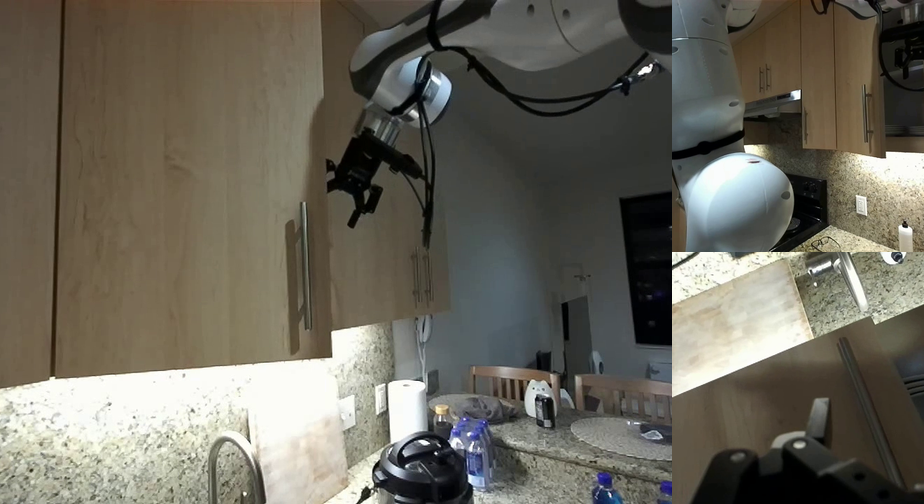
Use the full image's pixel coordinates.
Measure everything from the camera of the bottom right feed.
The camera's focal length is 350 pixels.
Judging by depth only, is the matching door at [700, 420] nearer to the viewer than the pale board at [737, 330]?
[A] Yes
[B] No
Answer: [A] Yes
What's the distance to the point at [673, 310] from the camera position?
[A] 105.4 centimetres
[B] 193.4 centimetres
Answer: [A] 105.4 centimetres
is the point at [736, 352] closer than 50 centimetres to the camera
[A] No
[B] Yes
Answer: [A] No
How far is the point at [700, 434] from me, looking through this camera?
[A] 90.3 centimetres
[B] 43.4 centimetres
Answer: [B] 43.4 centimetres
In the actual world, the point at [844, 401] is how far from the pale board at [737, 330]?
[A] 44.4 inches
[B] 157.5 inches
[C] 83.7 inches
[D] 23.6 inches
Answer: [D] 23.6 inches
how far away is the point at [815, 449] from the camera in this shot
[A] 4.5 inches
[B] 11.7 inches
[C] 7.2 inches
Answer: [A] 4.5 inches
